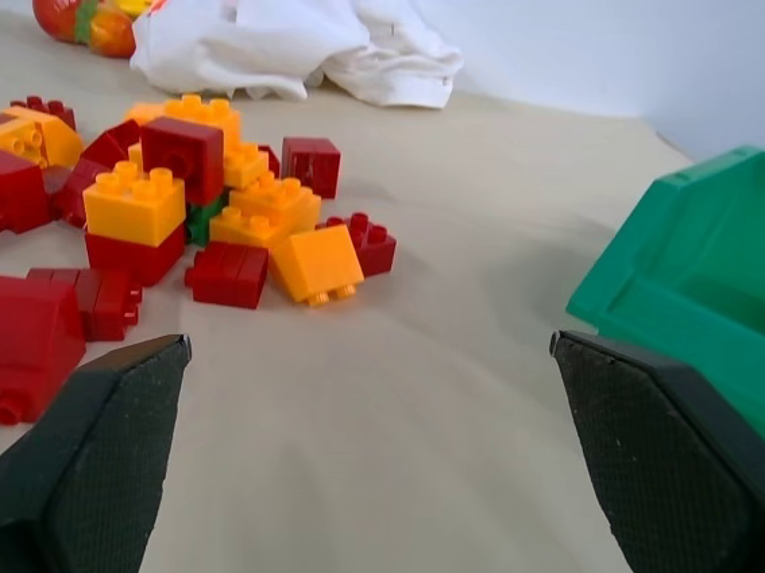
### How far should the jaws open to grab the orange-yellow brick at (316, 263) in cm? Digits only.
3.8

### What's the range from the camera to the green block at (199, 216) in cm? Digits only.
25.0

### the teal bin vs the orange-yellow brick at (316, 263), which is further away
teal bin

